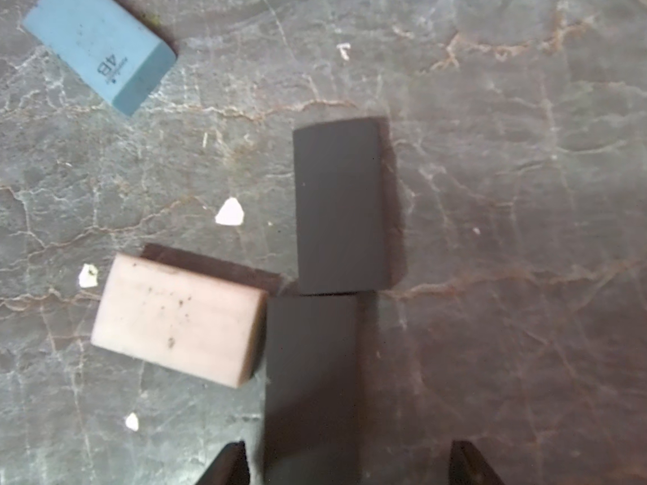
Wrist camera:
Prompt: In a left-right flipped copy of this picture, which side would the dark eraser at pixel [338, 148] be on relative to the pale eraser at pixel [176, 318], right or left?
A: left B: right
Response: A: left

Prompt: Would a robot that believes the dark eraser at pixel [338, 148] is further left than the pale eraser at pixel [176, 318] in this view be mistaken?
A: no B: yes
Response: B: yes

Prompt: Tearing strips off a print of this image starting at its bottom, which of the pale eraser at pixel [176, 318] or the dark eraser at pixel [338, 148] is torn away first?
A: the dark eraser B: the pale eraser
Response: B: the pale eraser

